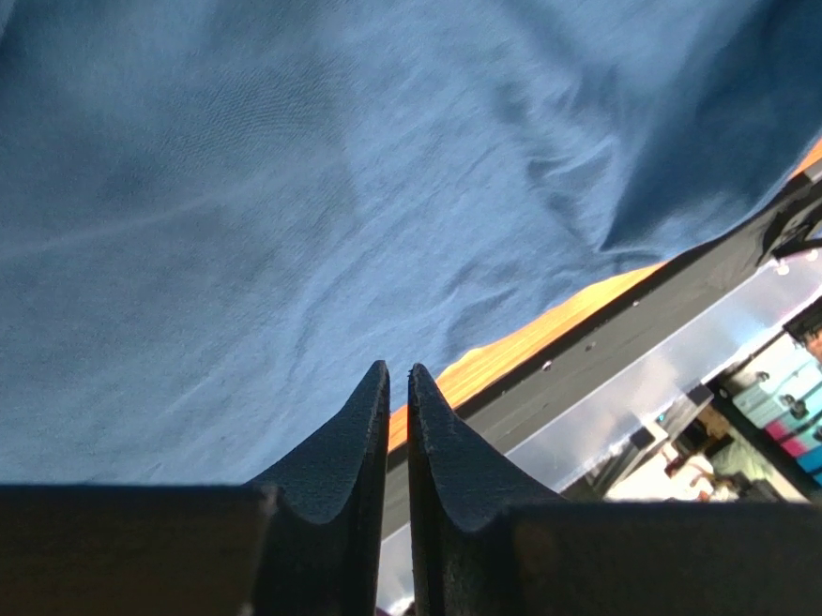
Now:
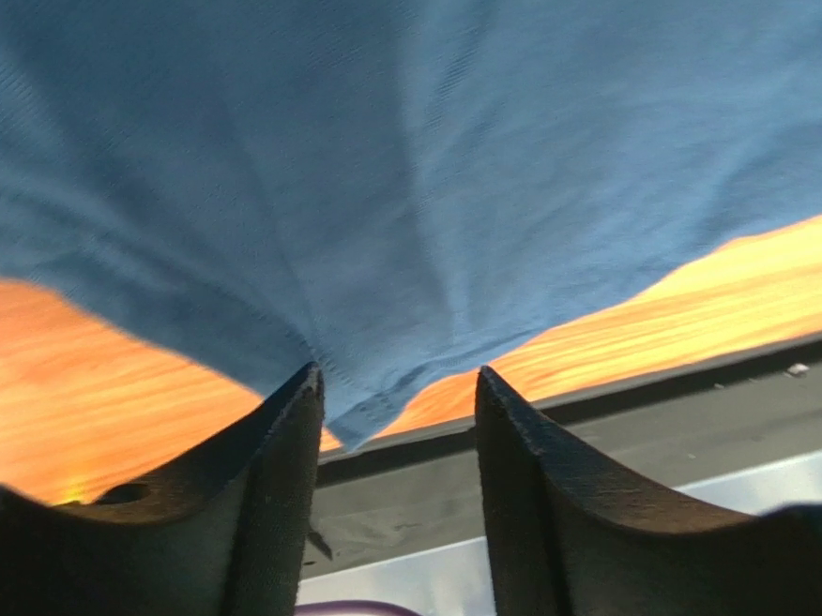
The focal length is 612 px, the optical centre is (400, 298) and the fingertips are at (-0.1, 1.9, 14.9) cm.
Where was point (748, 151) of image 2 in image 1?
[452, 319]
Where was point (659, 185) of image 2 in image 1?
[414, 347]
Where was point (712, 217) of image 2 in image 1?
[450, 345]
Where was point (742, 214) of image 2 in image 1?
[464, 343]
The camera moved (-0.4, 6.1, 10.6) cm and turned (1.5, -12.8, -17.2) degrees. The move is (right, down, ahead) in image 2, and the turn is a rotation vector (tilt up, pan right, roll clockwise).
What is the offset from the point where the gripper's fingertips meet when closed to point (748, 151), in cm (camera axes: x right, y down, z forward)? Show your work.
In image 1: (452, 319)
Lens distortion: small
Corrected for the turn = (452, 319) rotated by (-1.5, 12.8, 17.2) degrees = (581, 372)
Shift in y = 372 − 151 = 221 px
Pixels from centre = 372 − 298 = 74 px
Depth = (focal length × move down − pixels from centre × move ahead) ÷ shift = (612 × 6.1 − 74 × 10.6) ÷ 221 = (3733.2 − 784.4) ÷ 221 = 2948.8 ÷ 221 = 13.3 cm
Right of the camera = (x − centre x) × depth ÷ focal length = (748 − 400) × 13.3 ÷ 612 = 7.6 cm
Down from the camera = (y − centre y) × depth ÷ focal length = (151 − 298) × 13.3 ÷ 612 = -3.2 cm
Offset = (right, down, depth) − fingertips = (7.6, -3.2, 13.3) − (-0.1, 1.9, 14.9) = (7.7, -5.1, -1.6) cm
Between the fingers? no
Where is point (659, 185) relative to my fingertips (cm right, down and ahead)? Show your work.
In image 1: (414, 347)
Lens distortion: small
Corrected for the turn = (414, 347) rotated by (-1.5, 12.8, 17.2) degrees = (534, 387)
Shift in y = 387 − 185 = 202 px
Pixels from centre = 387 − 298 = 89 px
Depth = (focal length × move down − pixels from centre × move ahead) ÷ shift = (612 × 6.1 − 89 × 10.6) ÷ 202 = (3733.2 − 943.4) ÷ 202 = 2789.8 ÷ 202 = 13.8 cm
Right of the camera = (x − centre x) × depth ÷ focal length = (659 − 400) × 13.8 ÷ 612 = 5.8 cm
Down from the camera = (y − centre y) × depth ÷ focal length = (185 − 298) × 13.8 ÷ 612 = -2.5 cm
Offset = (right, down, depth) − fingertips = (5.8, -2.5, 13.8) − (-0.1, 1.9, 14.9) = (5.9, -4.4, -1.1) cm
Between the fingers? no
